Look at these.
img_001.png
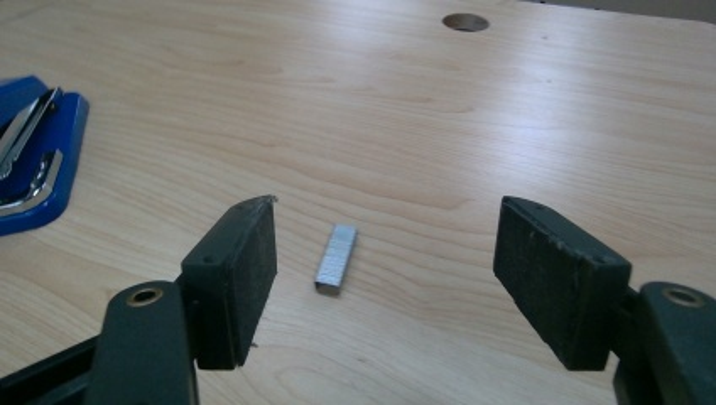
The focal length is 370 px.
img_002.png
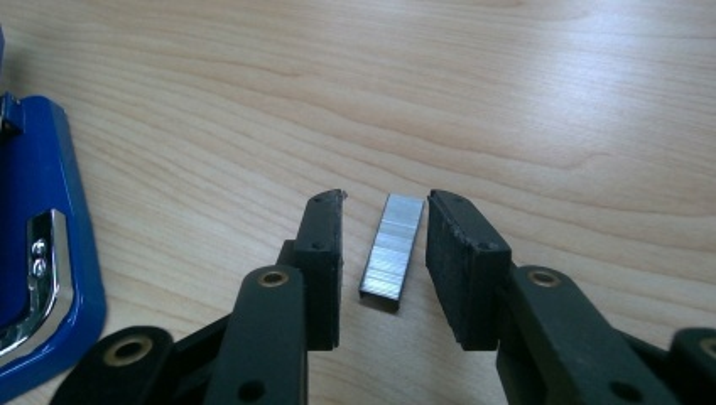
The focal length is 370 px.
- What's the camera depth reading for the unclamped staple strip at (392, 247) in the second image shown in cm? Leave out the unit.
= 11.6
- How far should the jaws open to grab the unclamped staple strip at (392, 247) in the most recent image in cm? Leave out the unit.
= 1.2
